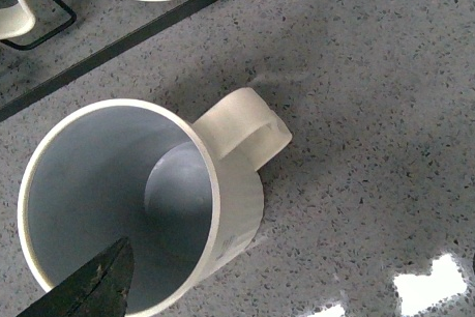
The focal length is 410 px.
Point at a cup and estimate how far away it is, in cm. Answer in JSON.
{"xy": [122, 169], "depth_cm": 21.4}
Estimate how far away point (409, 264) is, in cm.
21.8
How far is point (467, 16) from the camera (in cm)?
22.4
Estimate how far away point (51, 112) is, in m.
0.27
